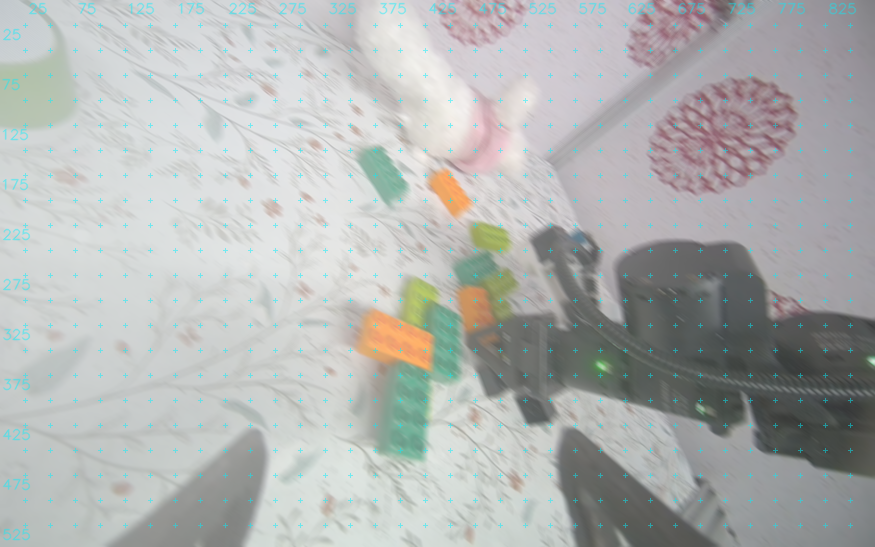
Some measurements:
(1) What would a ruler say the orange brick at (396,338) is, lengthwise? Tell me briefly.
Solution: Estimated 6.6 cm.
